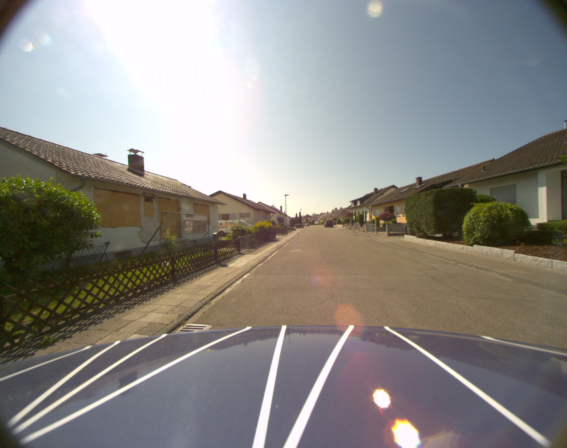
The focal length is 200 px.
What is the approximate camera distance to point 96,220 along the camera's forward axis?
611 centimetres

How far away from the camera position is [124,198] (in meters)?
9.30

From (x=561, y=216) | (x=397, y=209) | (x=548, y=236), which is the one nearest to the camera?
(x=548, y=236)

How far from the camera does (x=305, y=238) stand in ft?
67.4

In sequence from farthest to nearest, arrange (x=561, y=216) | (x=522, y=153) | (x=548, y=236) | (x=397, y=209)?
(x=397, y=209)
(x=522, y=153)
(x=561, y=216)
(x=548, y=236)

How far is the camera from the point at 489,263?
7071mm

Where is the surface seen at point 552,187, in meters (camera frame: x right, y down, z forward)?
(12.91, -1.88, 9.62)

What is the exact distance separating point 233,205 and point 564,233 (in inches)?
1138

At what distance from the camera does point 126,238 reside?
9323 millimetres

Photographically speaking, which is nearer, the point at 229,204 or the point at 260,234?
the point at 260,234

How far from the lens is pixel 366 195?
57.4m

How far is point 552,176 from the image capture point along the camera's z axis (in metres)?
9.63

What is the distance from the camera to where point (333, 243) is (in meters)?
15.0

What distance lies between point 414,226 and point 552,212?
5647 mm

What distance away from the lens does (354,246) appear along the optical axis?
41.9 ft

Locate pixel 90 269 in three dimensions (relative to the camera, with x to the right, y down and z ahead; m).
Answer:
(-7.03, 1.56, 7.21)

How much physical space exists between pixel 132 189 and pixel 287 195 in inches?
715

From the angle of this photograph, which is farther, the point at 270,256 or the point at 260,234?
the point at 260,234

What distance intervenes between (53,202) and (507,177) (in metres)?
19.2

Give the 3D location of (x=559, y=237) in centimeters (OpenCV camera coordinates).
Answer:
(1134, 44, 820)

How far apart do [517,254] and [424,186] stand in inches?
867

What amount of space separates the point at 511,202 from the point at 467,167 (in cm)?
1429

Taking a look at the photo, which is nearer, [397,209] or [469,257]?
[469,257]
